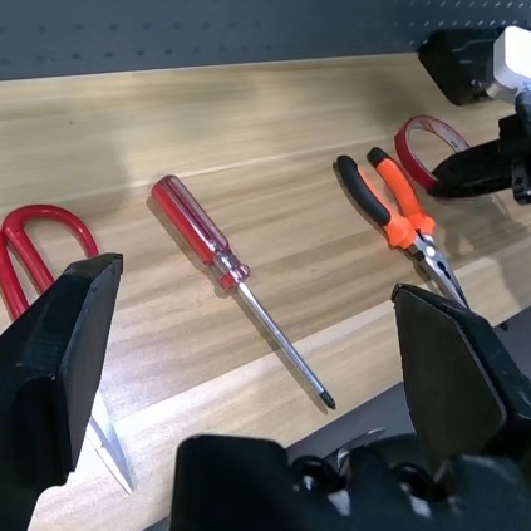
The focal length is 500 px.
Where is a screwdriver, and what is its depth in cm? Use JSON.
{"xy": [183, 210], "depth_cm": 32.0}
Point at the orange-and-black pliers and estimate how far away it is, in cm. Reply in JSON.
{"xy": [409, 231], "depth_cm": 38.3}
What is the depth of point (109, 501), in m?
0.239
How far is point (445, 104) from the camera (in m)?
0.506
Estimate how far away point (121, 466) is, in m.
0.249
